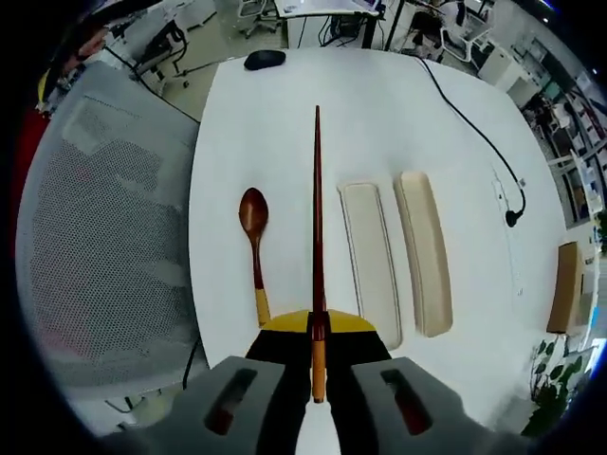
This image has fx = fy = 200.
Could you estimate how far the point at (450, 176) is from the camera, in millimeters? 293 mm
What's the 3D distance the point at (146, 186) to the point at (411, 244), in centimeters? 41.8 cm
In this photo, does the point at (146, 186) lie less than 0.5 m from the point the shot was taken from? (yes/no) yes
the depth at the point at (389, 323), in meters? 0.230 m
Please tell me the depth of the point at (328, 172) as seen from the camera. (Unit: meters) 0.285 m
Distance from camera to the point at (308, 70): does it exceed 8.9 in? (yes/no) yes
